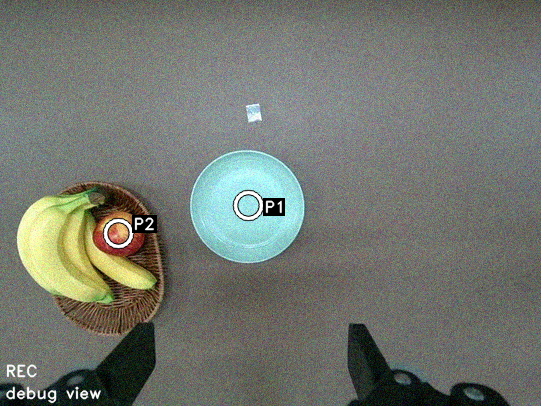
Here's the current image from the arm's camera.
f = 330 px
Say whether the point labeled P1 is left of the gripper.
Yep

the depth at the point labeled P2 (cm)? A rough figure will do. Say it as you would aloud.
Fifty-three centimetres

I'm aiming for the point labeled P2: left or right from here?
Left

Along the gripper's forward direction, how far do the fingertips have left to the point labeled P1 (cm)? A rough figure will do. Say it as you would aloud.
Forty-three centimetres

